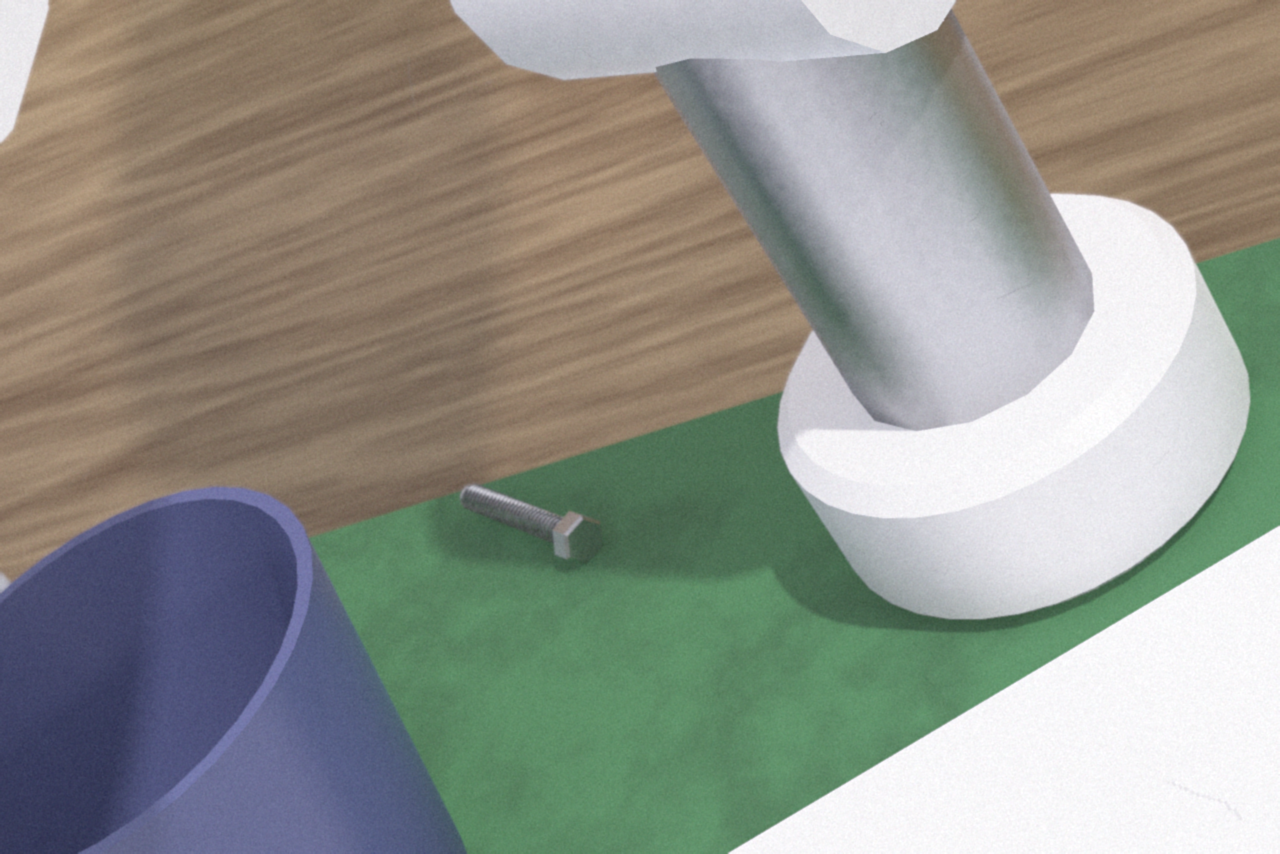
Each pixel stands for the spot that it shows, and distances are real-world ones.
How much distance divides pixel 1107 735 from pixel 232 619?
0.167 metres

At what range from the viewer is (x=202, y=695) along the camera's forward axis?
1.728ft

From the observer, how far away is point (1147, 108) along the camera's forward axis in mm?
697

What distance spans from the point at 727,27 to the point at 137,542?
166mm

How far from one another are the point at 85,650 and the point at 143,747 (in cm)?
2.3

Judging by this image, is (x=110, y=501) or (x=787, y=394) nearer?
(x=787, y=394)

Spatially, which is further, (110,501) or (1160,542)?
(110,501)

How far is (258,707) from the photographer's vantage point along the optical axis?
1.462 feet

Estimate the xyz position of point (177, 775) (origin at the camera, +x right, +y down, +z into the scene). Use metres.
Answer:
(-0.090, 0.067, 0.530)

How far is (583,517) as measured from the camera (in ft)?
1.831

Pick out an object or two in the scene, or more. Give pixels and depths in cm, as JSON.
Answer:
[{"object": "bolt", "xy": [538, 522], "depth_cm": 56.7}]

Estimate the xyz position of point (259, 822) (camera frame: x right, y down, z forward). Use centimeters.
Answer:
(-6.3, 6.5, 45.2)

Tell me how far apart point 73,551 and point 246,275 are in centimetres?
27.2

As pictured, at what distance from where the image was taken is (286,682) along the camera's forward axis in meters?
0.451

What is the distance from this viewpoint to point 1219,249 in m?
0.724

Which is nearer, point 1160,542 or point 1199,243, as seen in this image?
point 1160,542

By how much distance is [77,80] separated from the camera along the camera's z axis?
736mm

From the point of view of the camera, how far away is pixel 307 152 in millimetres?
743
